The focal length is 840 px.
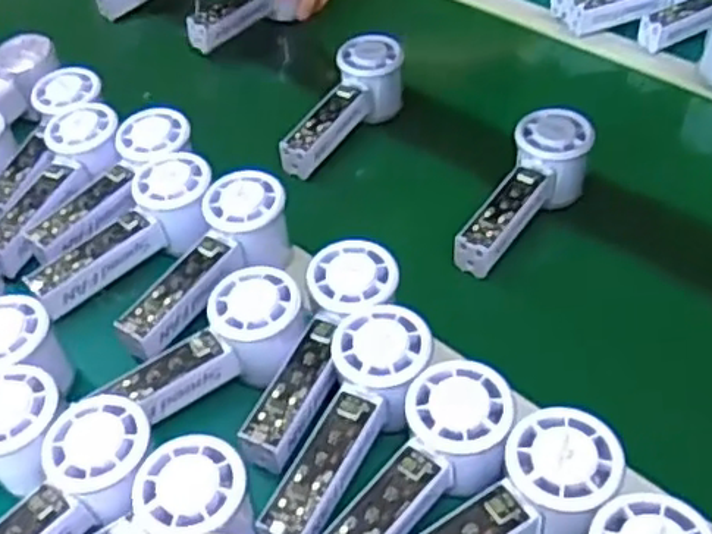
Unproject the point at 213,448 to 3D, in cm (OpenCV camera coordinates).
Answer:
(-7.5, 9.5, 43.8)

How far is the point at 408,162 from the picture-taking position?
2.617ft

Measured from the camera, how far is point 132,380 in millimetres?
507

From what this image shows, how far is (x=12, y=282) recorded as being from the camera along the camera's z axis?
613mm

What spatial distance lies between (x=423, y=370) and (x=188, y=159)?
0.257m

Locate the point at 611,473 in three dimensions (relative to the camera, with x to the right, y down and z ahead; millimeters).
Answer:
(128, 103, 427)

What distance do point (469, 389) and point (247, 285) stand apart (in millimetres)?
153

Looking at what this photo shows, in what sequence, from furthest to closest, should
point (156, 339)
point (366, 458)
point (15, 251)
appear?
point (15, 251) > point (156, 339) > point (366, 458)

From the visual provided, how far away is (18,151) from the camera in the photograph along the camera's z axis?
2.216 feet

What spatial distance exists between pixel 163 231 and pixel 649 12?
536 millimetres

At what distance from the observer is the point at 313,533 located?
436 mm

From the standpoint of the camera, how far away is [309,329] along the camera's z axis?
0.524 m

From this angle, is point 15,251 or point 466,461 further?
point 15,251

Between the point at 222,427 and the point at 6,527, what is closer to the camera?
the point at 6,527

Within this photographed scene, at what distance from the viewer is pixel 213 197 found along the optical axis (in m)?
0.591

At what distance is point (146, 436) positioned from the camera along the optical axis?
0.444 meters

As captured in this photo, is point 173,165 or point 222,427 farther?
point 173,165

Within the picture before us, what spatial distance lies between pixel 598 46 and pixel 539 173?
0.969 feet

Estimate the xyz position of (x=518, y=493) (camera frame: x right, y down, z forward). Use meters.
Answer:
(0.083, 0.116, 0.433)

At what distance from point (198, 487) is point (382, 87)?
436mm

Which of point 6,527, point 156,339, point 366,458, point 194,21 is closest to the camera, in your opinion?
point 6,527

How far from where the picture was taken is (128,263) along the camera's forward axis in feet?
1.961

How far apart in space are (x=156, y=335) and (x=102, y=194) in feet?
0.473
